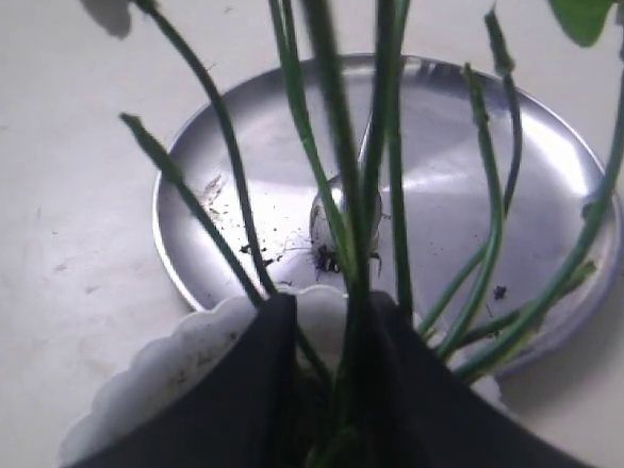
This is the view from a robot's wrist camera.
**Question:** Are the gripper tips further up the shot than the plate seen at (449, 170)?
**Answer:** No.

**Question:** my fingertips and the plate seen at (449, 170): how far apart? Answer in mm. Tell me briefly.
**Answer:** Around 219 millimetres, I'd say.

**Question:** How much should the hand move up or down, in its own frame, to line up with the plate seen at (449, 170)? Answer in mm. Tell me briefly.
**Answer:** Move the gripper 29 millimetres down.

